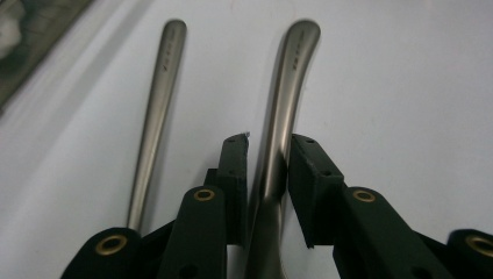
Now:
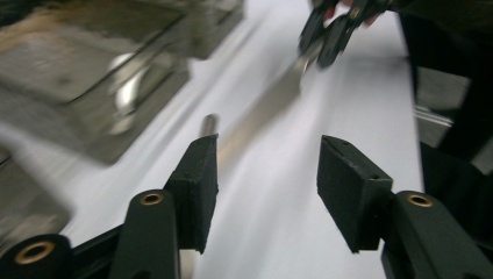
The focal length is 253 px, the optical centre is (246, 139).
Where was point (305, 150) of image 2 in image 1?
[349, 80]
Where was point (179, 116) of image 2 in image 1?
[116, 28]
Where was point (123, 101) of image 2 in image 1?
out of view
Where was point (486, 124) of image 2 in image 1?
out of view
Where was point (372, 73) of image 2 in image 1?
out of view
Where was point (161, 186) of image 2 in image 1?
[83, 167]
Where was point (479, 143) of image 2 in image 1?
out of view
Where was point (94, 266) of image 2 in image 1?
on the gripper
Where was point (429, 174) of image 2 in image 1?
out of view
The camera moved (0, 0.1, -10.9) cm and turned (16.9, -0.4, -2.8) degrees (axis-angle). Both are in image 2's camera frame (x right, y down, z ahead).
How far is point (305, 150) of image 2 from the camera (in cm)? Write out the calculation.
Match in image 1: (349, 80)
Lens distortion: small
Corrected for the turn = (349, 80) rotated by (-16.9, 0.4, 2.8) degrees = (350, 161)
Parallax in x = 350 - 305 = 45 px
Pixels from centre = 350 - 246 = 104 px
Depth = (focal length * move right - pixels from centre * move ahead) / parallax = (253 * 0 - 104 * (-10.9)) / 45 = (0 - (-1133.6)) / 45 = 1133.6 / 45 = 25.2 cm
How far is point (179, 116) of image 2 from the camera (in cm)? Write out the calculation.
Match in image 1: (116, 28)
Lens distortion: small
Corrected for the turn = (116, 28) rotated by (-16.9, 0.4, 2.8) degrees = (132, 104)
Parallax in x = 132 - 179 = -47 px
Pixels from centre = 132 - 246 = -114 px
Depth = (focal length * move right - pixels from centre * move ahead) / parallax = (253 * 0 - (-114) * (-10.9)) / (-47) = (0 - 1242.6) / (-47) = -1242.6 / (-47) = 26.4 cm
